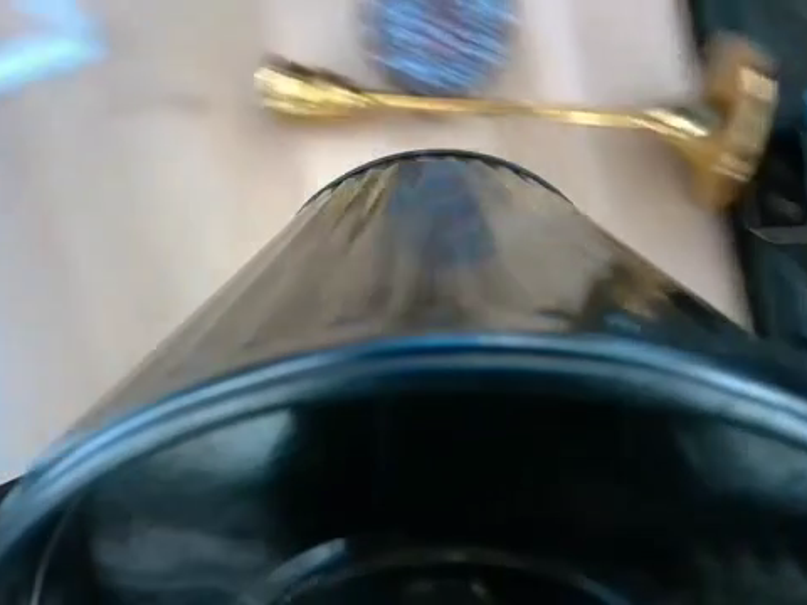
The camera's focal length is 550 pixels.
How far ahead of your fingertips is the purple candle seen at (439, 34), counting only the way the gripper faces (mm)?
200 mm
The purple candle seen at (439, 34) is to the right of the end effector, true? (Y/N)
Y
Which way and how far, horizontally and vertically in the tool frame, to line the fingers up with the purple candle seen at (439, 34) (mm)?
right by 20 mm, up by 91 mm
